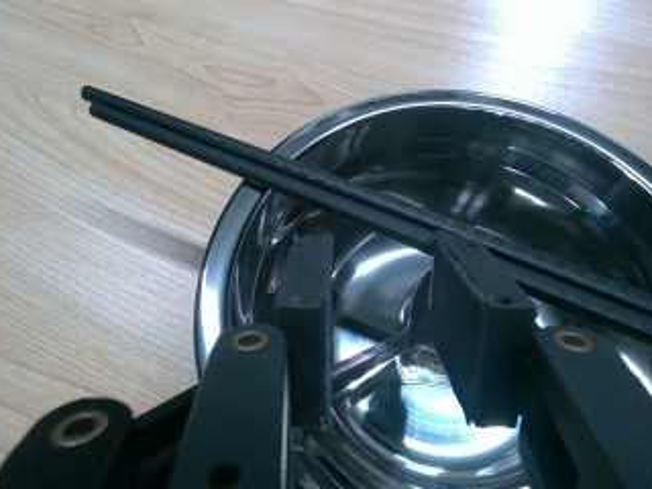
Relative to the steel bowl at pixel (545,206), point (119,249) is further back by 30 millimeters.
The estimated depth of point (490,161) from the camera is 140 millimeters.
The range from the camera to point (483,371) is 72 millimeters.
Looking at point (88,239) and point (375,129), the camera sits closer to point (375,129).
